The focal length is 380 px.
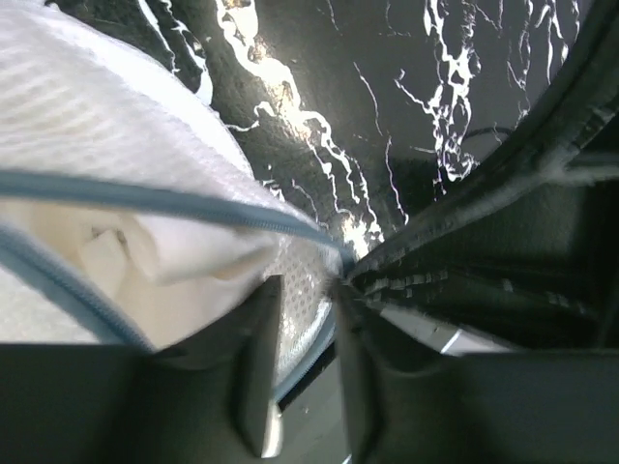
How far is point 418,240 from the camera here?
0.400 ft

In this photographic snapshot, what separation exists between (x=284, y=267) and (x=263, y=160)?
101mm

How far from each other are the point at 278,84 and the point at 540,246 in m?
0.16

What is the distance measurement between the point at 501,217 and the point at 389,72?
0.18 meters

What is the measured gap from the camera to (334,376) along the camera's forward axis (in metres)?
0.32

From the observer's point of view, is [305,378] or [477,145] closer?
[305,378]

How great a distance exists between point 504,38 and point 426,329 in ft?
0.89

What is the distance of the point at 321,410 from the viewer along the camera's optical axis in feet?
1.07

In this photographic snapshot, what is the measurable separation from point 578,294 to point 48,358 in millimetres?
123

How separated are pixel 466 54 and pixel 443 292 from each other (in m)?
0.24

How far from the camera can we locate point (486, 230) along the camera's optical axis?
0.11 meters

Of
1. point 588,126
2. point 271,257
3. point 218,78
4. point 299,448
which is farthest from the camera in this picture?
point 299,448

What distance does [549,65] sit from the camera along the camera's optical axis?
36.5cm

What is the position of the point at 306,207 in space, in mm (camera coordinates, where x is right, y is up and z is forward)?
(-3, 19, 251)

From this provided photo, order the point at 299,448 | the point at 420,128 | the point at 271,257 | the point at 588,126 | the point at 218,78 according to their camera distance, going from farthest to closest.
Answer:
the point at 299,448 > the point at 420,128 > the point at 218,78 > the point at 271,257 > the point at 588,126

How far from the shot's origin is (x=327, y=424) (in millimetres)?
335

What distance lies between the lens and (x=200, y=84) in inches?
7.48

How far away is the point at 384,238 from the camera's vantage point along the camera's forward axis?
0.31 meters

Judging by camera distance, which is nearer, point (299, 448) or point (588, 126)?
point (588, 126)

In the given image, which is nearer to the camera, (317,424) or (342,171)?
(342,171)

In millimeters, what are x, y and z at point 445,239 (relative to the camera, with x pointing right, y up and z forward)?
(42, -1, 118)

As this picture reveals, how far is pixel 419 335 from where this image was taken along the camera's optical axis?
37.2 cm

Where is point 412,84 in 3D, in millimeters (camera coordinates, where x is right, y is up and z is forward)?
(73, 109, 271)
